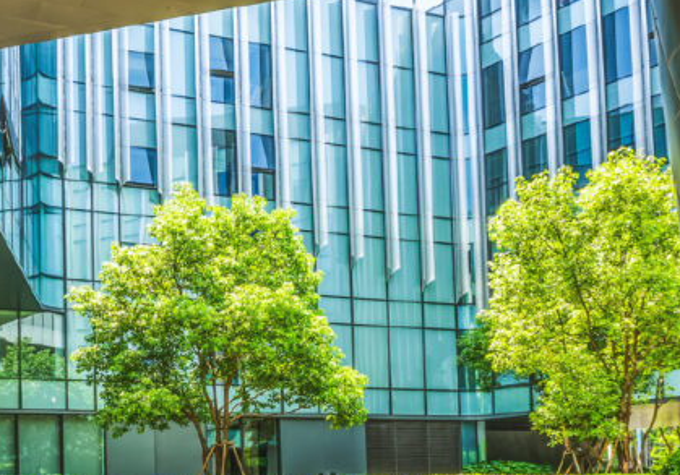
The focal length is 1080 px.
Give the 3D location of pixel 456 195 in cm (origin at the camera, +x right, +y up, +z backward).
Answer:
(495, 184, -4694)

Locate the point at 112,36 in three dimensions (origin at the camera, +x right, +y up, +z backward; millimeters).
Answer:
(-8670, 7676, -40500)

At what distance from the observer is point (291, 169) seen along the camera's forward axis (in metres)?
43.6

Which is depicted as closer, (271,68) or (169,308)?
(169,308)

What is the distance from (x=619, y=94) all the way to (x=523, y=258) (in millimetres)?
16421

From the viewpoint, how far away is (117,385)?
28.9m

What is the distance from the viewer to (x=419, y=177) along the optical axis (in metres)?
46.3

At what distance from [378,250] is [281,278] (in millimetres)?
15435

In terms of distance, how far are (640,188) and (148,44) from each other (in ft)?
73.8

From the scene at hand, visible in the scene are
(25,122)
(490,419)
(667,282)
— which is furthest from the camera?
(490,419)

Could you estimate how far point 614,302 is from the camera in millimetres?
25201

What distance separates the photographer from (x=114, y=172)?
39893 millimetres

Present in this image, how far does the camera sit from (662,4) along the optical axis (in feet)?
43.1

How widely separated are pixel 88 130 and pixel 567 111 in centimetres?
1840

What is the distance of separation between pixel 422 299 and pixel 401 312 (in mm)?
1267

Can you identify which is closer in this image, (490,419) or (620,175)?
(620,175)

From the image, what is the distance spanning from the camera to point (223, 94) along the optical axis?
1678 inches

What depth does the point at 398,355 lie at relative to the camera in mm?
44970

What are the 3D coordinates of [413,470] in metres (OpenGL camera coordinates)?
(2.90, -9.47, -44.78)

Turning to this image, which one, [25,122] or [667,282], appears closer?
[667,282]

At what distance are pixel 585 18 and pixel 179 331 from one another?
22.3 metres

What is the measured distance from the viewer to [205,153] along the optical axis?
138ft

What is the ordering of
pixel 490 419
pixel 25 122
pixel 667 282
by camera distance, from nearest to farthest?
pixel 667 282
pixel 25 122
pixel 490 419
